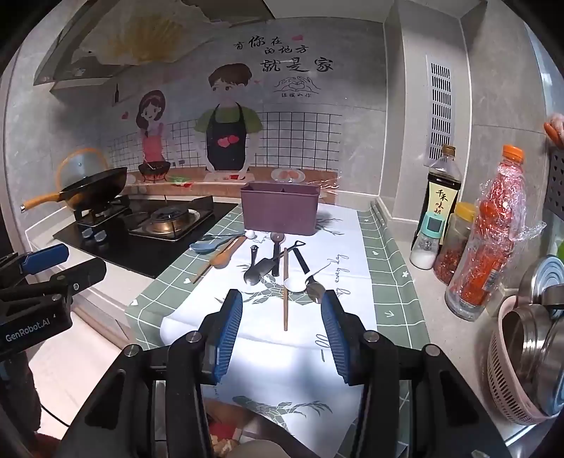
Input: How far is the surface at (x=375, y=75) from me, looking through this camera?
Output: about 48.8 centimeters
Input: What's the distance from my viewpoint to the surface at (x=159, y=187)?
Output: about 85.3 centimeters
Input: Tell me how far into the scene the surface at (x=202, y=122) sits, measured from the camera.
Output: about 68.7 centimeters
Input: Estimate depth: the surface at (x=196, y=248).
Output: about 44.7 centimeters
